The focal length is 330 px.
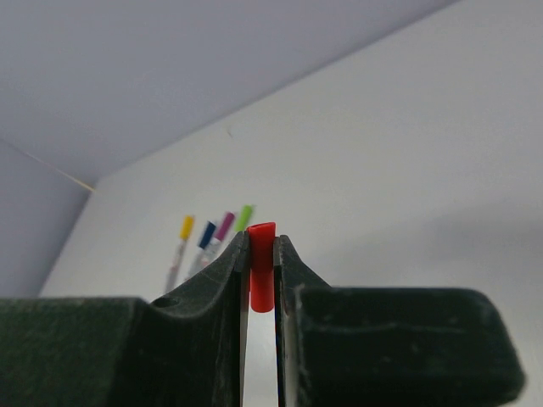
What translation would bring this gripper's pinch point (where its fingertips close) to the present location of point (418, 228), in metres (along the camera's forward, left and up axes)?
(0.161, -0.135, -0.009)

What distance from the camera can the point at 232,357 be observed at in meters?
0.079

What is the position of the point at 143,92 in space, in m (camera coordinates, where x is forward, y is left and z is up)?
(0.639, 0.259, 0.209)

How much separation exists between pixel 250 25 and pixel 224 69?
95 mm

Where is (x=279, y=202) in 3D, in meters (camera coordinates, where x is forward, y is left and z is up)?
(0.439, -0.002, -0.002)

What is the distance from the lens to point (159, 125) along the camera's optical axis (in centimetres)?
70.4

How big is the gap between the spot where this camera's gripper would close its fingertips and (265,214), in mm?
292

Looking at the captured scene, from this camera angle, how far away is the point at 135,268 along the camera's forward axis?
0.550m

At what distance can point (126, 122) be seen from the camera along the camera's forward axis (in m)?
0.707

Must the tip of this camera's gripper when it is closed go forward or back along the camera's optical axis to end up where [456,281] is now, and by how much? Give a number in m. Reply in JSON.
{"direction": "forward", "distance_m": 0.119}

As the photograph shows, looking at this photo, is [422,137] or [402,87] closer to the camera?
[422,137]

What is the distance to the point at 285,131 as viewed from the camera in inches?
20.44

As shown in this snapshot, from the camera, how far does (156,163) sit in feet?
2.400

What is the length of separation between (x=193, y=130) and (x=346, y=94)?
360mm

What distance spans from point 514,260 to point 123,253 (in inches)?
22.68

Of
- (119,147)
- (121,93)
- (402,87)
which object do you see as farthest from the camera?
(119,147)

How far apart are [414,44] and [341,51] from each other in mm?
122

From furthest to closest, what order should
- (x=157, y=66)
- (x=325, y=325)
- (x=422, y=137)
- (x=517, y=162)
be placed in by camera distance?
(x=157, y=66), (x=422, y=137), (x=517, y=162), (x=325, y=325)

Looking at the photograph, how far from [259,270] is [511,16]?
17.59 inches

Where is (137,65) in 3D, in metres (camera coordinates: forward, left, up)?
(0.590, 0.250, 0.241)

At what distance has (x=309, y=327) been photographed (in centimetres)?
3.5

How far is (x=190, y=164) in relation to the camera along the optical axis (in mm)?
639

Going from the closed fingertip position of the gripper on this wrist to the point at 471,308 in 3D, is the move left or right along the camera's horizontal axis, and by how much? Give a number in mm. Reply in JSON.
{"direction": "right", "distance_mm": 23}

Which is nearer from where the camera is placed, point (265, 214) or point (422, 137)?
point (422, 137)

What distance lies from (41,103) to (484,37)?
0.788 m

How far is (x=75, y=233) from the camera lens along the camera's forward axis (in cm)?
78.0

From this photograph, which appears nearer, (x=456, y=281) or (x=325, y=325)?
(x=325, y=325)
